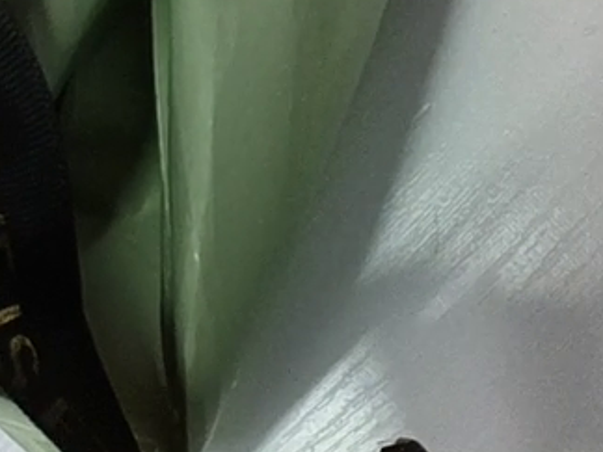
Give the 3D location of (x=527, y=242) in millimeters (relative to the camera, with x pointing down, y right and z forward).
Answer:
(4, 42, 114)

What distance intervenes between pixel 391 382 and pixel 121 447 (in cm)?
6.2

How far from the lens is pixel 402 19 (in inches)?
4.71

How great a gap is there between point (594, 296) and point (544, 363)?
0.016m

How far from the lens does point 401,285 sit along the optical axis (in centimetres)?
12.6

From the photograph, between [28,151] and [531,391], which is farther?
[531,391]

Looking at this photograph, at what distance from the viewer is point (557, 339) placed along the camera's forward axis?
11.4 cm

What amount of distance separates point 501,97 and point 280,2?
0.055 m

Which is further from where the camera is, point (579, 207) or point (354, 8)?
point (579, 207)

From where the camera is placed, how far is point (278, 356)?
0.458 ft

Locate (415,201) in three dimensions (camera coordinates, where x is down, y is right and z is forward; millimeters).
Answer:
(-4, 22, 123)

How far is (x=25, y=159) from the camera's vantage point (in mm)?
73

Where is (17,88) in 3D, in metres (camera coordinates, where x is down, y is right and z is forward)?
(-0.016, -0.034, 0.071)

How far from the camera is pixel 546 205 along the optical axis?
0.368 ft

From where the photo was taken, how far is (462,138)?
11.8 centimetres

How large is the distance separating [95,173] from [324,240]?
2.04 inches

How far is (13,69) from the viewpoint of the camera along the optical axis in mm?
70

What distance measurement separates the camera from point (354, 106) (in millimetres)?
126

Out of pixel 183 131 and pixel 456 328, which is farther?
pixel 456 328

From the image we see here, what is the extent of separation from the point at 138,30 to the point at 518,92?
6.8 centimetres

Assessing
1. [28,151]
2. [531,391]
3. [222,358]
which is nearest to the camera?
[28,151]

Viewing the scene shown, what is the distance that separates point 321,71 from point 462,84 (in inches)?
1.69

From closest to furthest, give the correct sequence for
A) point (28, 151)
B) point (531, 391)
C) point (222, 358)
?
1. point (28, 151)
2. point (222, 358)
3. point (531, 391)
